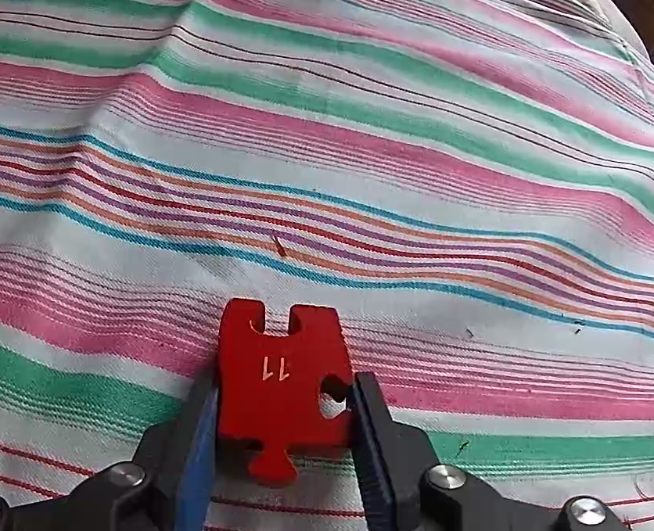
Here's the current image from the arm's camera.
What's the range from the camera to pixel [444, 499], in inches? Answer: About 2.9 inches.
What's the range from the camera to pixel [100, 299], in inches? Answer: About 4.9 inches.
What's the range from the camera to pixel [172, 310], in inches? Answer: About 5.1 inches.
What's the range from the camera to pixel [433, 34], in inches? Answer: About 9.7 inches.
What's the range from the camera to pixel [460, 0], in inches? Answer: About 11.2 inches.
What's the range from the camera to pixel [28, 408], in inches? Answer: About 4.0 inches.
